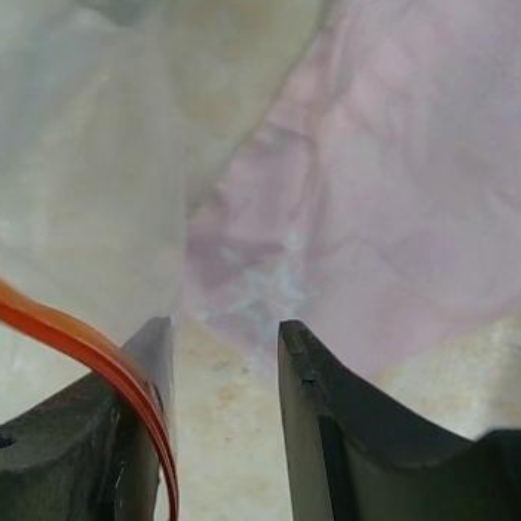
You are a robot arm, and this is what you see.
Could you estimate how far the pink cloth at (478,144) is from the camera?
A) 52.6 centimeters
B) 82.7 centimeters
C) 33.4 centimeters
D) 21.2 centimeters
D)
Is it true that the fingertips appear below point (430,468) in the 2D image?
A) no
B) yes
A)
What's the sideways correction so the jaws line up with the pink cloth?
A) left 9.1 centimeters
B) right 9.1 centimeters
B)
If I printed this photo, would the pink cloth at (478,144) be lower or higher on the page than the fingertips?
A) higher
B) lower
A)
